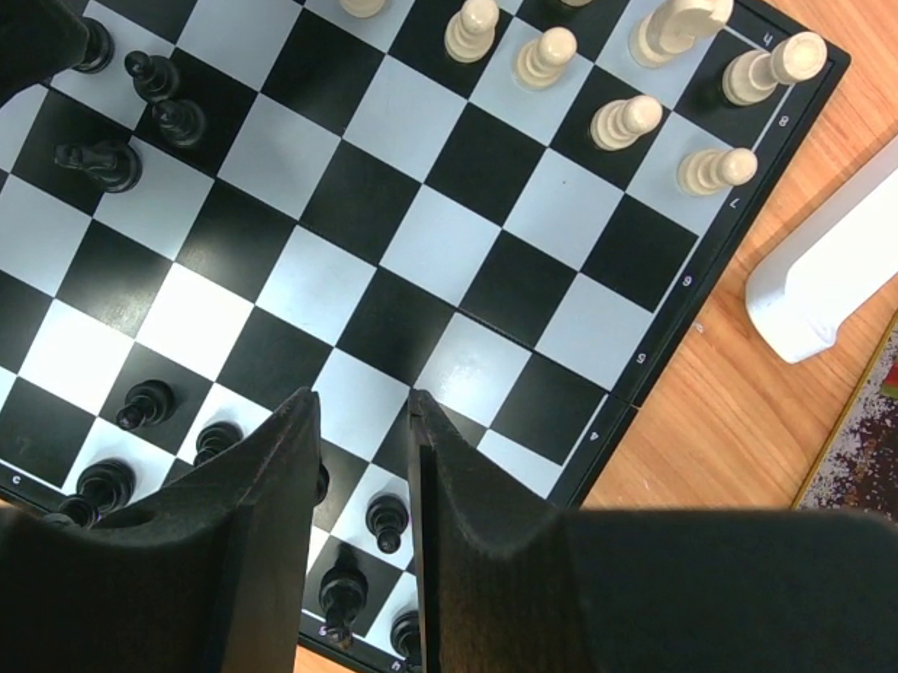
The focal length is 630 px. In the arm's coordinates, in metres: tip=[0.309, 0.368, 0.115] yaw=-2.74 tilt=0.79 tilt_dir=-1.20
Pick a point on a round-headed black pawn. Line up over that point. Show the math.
Round-headed black pawn: pixel (100, 47)
Where the gripper would land: (364, 361)
Error right in the image: about -0.087 m
Error up in the image: about 0.105 m
Image right, in the arm's axes = (cos(yaw), sin(yaw)) = (cos(-2.74), sin(-2.74)) = (-0.920, -0.391)
Image up, in the arm's axes = (-sin(yaw), cos(yaw)) = (0.391, -0.920)
Move = error right * image right + error up * image up = -0.087 * (-0.920, -0.391) + 0.105 * (0.391, -0.920) = (0.121, -0.063) m
Target = tip + move = (0.309, 0.368) + (0.121, -0.063) = (0.430, 0.305) m
Distance to move = sqrt(0.121^2 + (-0.063)^2) = 0.136 m
Lined up before the move (within 0.02 m)? 0.136 >= 0.02, so no
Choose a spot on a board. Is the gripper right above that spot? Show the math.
Board: pixel (395, 238)
Where the gripper would land: (364, 361)
Error right in the image: about 0.011 m
Error up in the image: about 0.043 m
Image right, in the arm's axes = (cos(yaw), sin(yaw)) = (cos(-2.74), sin(-2.74)) = (-0.920, -0.391)
Image up, in the arm's axes = (-sin(yaw), cos(yaw)) = (0.391, -0.920)
Move = error right * image right + error up * image up = 0.011 * (-0.920, -0.391) + 0.043 * (0.391, -0.920) = (0.007, -0.044) m
Target = tip + move = (0.309, 0.368) + (0.007, -0.044) = (0.316, 0.324) m
Distance to move = sqrt(0.007^2 + (-0.044)^2) = 0.045 m
Lined up (within 0.02 m)? 0.045 >= 0.02, so no
